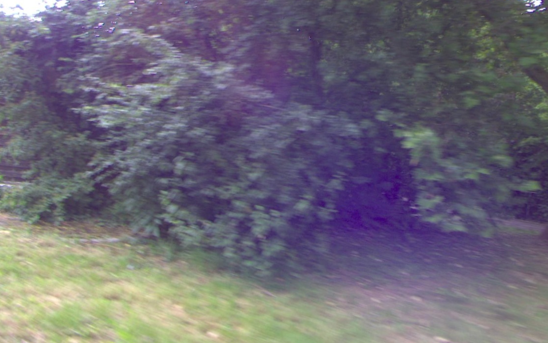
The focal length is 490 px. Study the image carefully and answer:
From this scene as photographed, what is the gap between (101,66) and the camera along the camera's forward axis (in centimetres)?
666

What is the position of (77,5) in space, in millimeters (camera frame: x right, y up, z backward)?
(-2756, 2246, -6874)

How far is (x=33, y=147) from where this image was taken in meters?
7.12

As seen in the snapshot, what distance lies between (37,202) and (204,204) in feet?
8.37

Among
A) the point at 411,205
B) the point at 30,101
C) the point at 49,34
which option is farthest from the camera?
the point at 411,205

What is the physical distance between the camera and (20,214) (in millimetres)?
6662

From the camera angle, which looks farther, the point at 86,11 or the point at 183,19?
the point at 86,11

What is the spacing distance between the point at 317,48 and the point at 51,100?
422cm

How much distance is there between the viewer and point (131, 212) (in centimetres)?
688

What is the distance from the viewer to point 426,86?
6493 millimetres

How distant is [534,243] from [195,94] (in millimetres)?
7789

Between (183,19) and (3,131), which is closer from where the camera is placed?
(183,19)

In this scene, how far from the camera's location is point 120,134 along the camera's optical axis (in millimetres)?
6526

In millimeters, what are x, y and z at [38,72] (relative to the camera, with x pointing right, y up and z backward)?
(-3410, 1378, -7163)

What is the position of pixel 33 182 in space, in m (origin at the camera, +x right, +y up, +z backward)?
(-3.49, -0.16, -7.21)

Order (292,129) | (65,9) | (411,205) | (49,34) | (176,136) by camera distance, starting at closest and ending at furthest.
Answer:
1. (176,136)
2. (292,129)
3. (49,34)
4. (65,9)
5. (411,205)

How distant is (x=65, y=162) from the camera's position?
7106 millimetres

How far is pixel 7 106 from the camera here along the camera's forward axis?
26.2 feet

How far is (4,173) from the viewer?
26.5 feet

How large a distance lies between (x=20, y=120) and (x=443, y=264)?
614cm

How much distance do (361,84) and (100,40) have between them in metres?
3.70

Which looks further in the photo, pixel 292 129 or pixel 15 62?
pixel 15 62

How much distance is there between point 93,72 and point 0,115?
4.22ft
